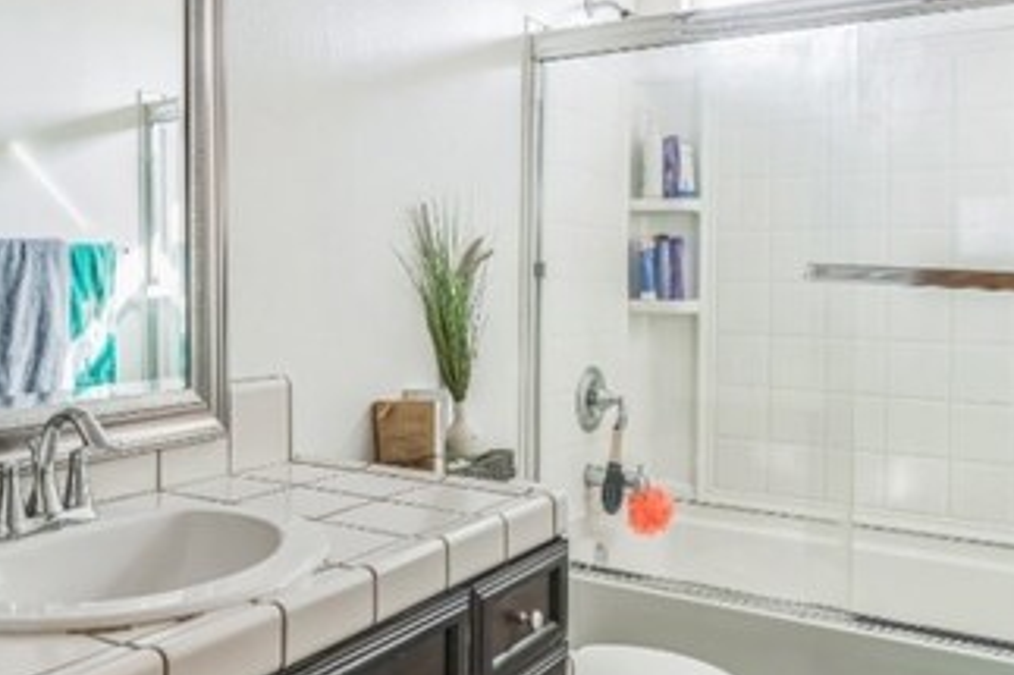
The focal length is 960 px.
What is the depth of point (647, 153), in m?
2.857
